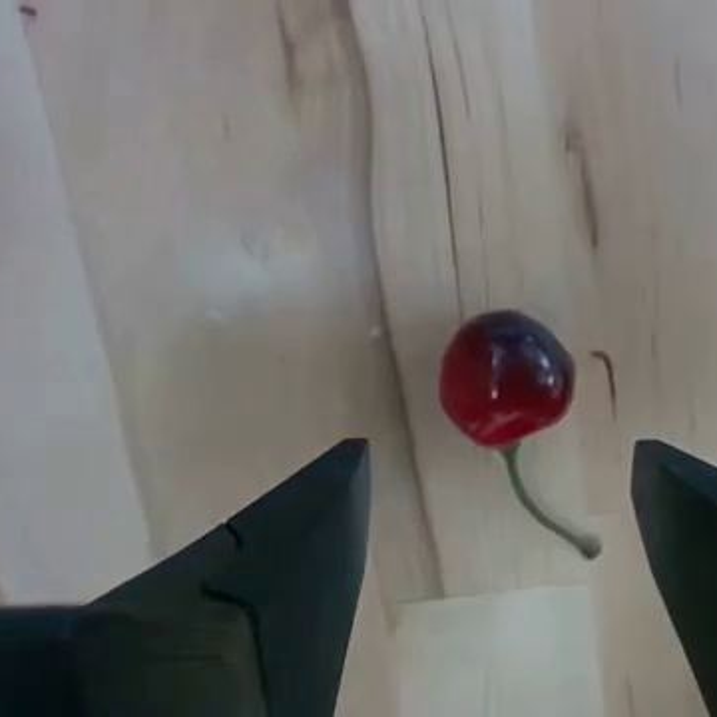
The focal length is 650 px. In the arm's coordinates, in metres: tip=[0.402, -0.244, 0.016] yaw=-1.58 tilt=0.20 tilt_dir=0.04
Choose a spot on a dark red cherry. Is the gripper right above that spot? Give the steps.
Dark red cherry: pixel (504, 379)
Spot straight below the gripper: (512, 440)
Offset right in the image ≈ -0.002 m
Offset up in the image ≈ 0.015 m
Image right, in the arm's axes = (cos(yaw), sin(yaw)) = (cos(-1.58), sin(-1.58)) = (-0.009, -1.000)
Image up, in the arm's axes = (-sin(yaw), cos(yaw)) = (1.000, -0.009)
Move = offset right × image right + offset up × image up = -0.002 × (-0.009, -1.000) + 0.015 × (1.000, -0.009) = (0.015, 0.002) m
Target = tip + move = (0.402, -0.244) + (0.015, 0.002) = (0.417, -0.242) m
Distance to move = √(0.015² + 0.002²) = 0.015 m
Lined up (within 0.02 m)? 0.015 < 0.02, so yes
